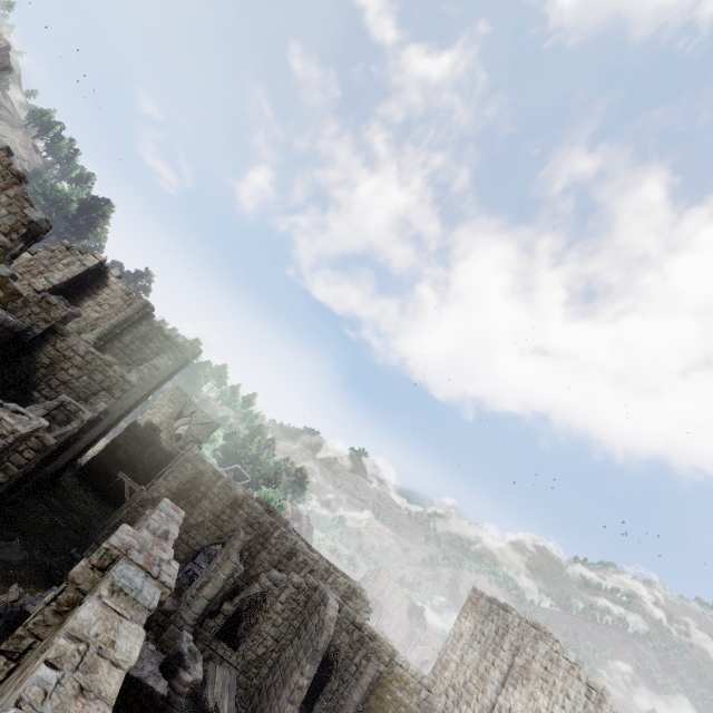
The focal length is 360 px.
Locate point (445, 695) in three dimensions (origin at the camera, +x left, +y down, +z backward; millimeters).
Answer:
(-5217, 19983, -21000)

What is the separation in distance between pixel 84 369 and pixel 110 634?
18.6 meters

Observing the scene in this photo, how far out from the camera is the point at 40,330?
17.4 metres

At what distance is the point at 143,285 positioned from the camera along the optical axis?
233 feet

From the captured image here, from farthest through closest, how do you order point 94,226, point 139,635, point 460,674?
point 94,226
point 460,674
point 139,635

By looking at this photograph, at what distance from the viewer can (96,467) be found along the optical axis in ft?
102

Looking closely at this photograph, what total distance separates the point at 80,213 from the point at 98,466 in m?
41.9

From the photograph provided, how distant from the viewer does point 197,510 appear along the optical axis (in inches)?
853

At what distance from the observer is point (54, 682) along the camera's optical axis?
9.29 feet

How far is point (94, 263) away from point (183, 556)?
21268mm

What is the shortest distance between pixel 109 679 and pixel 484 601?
26129 millimetres

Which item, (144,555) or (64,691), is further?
(144,555)

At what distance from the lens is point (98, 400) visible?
17797 mm

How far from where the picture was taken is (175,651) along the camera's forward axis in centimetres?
1322

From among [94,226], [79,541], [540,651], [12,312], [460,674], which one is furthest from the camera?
[94,226]

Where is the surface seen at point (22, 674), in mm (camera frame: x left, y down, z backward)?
(3230, 3079, -3451)

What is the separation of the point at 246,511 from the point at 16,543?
10833 millimetres

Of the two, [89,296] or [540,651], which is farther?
[89,296]

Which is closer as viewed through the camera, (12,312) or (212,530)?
(12,312)

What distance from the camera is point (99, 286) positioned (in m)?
27.0

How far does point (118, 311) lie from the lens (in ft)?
88.7

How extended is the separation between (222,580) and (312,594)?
200 inches

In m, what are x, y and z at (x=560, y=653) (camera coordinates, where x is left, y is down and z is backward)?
(-10.45, 15.17, -18.22)
